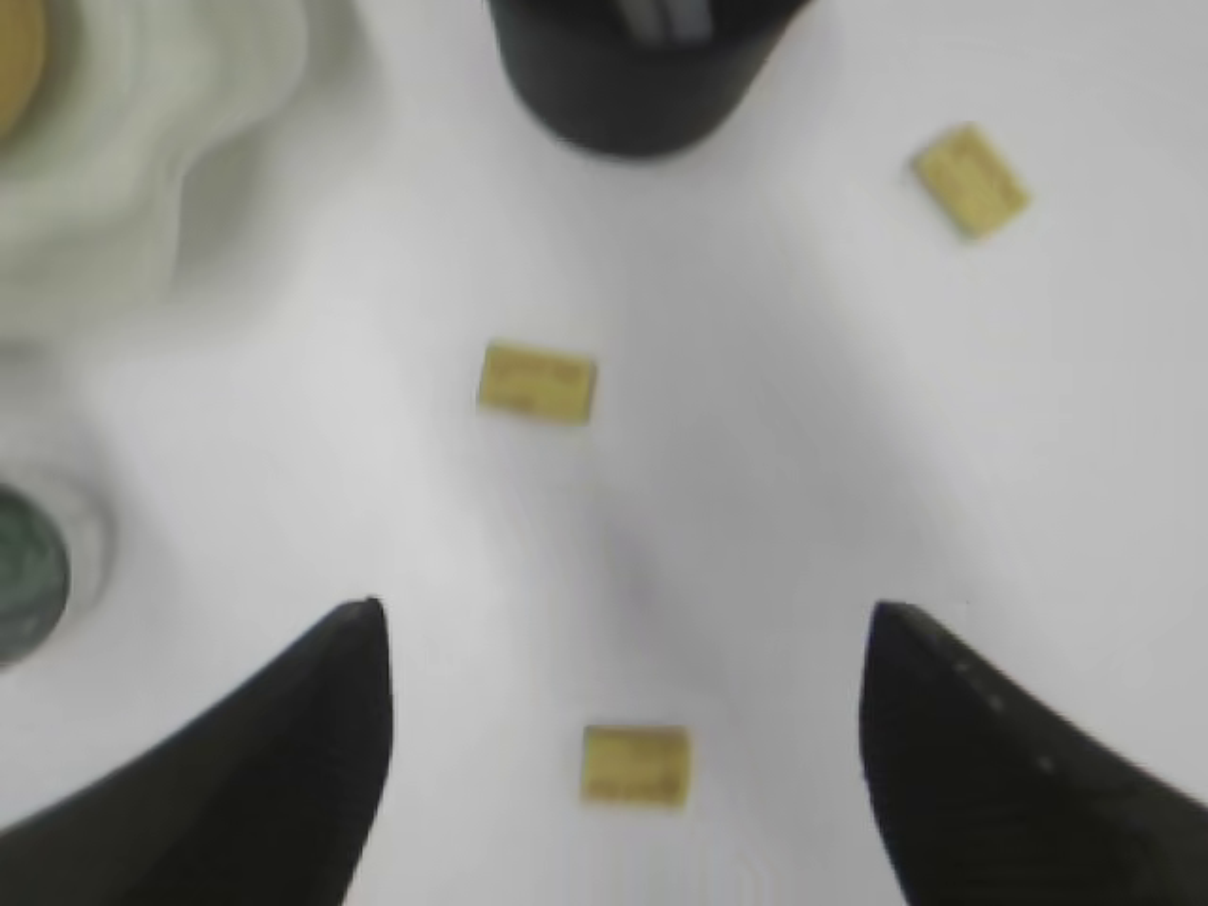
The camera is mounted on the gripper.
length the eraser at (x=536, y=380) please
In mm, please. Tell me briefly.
The estimated length of the eraser at (x=536, y=380) is 33 mm.
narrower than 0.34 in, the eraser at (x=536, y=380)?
No.
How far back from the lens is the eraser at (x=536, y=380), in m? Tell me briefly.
The eraser at (x=536, y=380) sits 0.270 m from the camera.
